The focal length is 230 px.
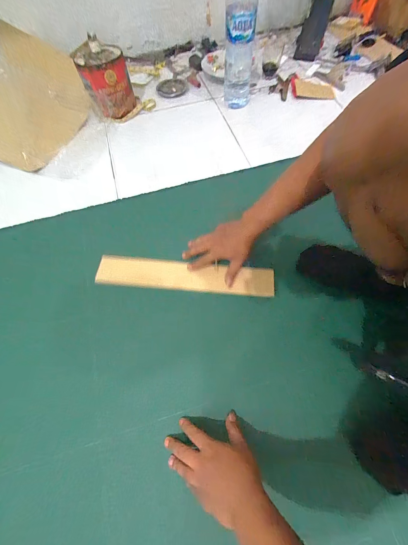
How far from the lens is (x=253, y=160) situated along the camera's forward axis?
955mm

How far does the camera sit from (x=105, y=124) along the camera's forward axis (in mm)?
776

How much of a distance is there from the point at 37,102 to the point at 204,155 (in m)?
0.62

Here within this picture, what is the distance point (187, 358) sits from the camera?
2.150 ft

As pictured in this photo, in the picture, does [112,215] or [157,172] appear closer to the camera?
[112,215]

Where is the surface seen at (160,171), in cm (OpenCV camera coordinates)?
(-19.6, -45.1, 102.4)

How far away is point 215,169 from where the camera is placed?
3.457ft

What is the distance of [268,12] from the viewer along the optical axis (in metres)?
0.90

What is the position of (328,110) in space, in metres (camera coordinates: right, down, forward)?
(0.461, -0.599, 0.849)

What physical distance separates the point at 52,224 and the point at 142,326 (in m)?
0.37

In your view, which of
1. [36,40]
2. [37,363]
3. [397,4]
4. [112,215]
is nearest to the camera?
[37,363]

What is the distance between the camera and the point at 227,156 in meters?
1.00

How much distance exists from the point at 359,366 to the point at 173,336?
0.45 m

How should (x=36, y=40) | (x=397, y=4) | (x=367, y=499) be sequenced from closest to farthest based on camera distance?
(x=367, y=499)
(x=36, y=40)
(x=397, y=4)

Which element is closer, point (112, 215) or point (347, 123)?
point (347, 123)

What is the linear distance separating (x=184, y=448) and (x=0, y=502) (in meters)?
0.41

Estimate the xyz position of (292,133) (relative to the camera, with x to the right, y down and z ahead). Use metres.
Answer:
(0.342, -0.536, 0.887)

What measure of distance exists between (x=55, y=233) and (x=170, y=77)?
2.491 ft

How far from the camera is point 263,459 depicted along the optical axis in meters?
0.39

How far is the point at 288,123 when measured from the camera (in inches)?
33.64

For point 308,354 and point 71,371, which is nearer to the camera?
point 308,354

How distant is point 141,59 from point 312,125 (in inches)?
28.01

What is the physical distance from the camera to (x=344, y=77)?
0.86 meters
